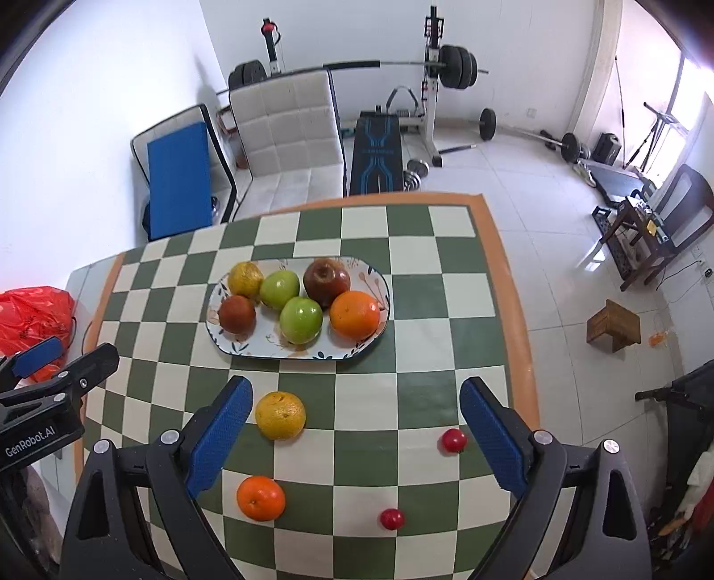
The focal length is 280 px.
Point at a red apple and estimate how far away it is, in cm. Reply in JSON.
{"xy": [325, 279], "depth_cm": 35.9}
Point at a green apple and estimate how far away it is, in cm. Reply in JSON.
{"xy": [301, 316], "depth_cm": 34.4}
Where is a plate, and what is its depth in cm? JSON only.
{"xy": [266, 341], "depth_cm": 38.3}
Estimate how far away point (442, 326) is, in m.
0.382
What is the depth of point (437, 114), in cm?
183.3
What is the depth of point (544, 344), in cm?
106.4
